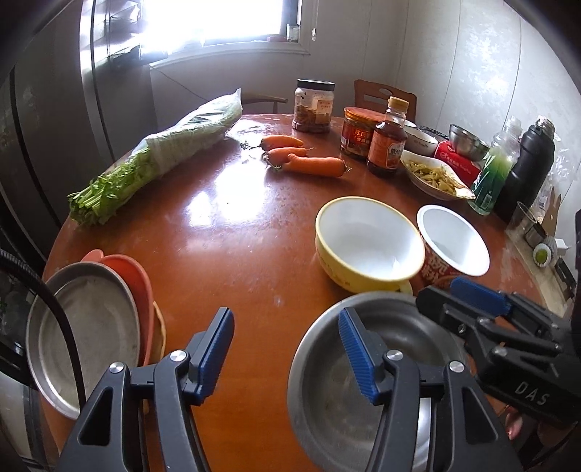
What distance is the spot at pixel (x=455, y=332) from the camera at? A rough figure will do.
9 centimeters.
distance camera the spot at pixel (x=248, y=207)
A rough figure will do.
29 centimeters.
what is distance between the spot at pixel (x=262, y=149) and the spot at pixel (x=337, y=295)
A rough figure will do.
32 centimeters.
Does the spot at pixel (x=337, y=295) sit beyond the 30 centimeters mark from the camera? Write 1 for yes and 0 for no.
0
